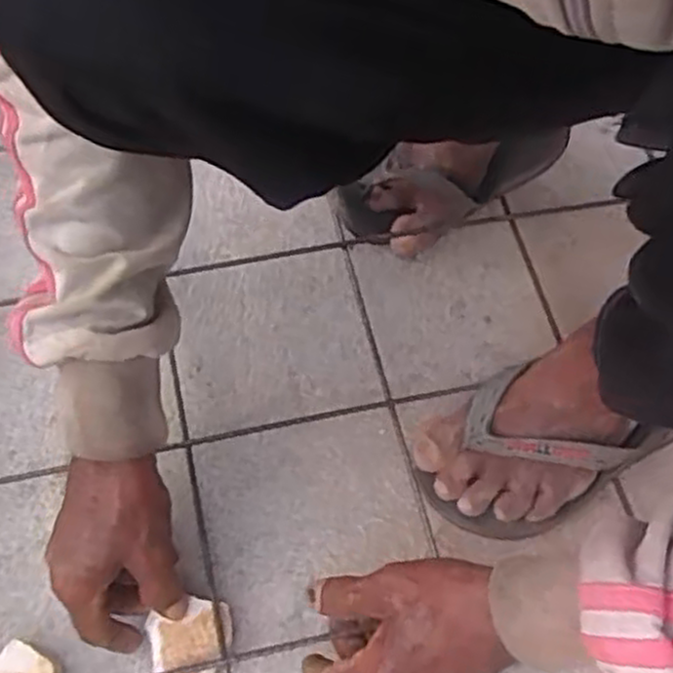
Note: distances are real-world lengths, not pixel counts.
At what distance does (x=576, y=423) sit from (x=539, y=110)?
206 mm

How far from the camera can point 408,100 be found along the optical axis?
0.35m

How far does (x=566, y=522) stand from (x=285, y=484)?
0.687 feet

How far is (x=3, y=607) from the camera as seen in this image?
490 millimetres

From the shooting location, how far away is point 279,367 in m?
0.60

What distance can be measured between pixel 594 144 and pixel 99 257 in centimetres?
48.7

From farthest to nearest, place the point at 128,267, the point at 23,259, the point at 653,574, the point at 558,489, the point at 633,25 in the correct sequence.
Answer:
the point at 23,259 > the point at 558,489 > the point at 128,267 > the point at 653,574 > the point at 633,25

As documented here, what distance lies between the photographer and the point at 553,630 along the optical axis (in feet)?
1.13

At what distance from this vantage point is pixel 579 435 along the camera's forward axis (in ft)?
1.70

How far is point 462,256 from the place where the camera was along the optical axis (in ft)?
2.15

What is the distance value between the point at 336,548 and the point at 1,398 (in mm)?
274

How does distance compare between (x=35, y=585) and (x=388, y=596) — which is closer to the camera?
(x=388, y=596)

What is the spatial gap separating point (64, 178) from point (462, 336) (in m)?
0.35

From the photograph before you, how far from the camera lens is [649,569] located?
1.045ft

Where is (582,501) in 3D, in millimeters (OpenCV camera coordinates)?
(180, 123, 561)

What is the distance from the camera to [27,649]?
46.0cm

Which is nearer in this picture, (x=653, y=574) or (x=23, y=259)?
(x=653, y=574)

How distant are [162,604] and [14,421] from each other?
19.2 cm

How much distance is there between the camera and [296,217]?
0.66 m

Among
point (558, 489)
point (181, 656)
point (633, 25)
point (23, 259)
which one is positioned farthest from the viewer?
point (23, 259)

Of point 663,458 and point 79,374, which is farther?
point 663,458

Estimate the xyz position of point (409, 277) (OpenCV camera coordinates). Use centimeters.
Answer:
(6.0, -4.8, 64.2)

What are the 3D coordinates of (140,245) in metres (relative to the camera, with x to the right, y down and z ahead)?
(-0.105, -0.048, 0.406)
